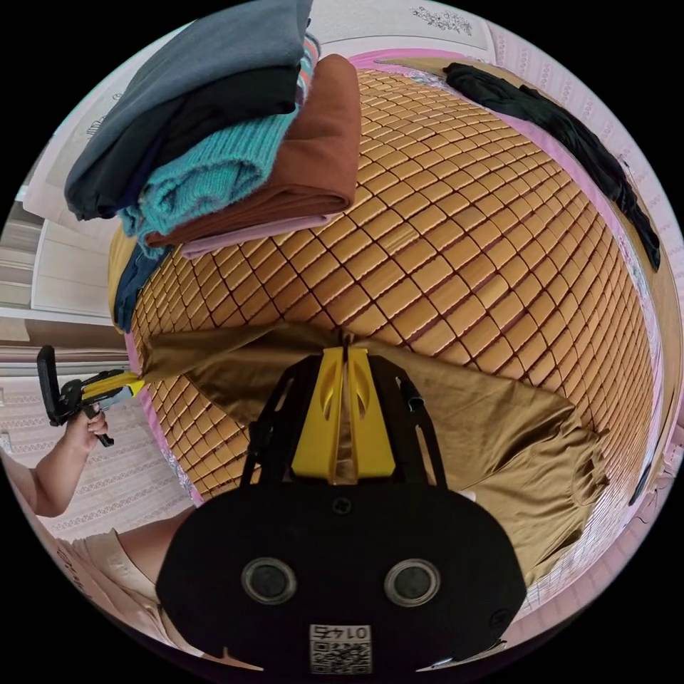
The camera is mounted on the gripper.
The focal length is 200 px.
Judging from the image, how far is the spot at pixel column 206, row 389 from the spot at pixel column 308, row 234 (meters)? Approx. 0.237 m.
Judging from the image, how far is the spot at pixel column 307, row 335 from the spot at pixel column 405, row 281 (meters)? Approx. 0.109 m.
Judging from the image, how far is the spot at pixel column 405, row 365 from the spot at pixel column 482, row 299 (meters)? Approx. 0.103 m.
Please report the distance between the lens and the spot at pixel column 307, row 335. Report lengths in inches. Approx. 7.7 in.
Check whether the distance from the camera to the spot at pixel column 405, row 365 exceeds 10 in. No.
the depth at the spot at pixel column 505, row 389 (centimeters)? Approx. 15.5 cm.
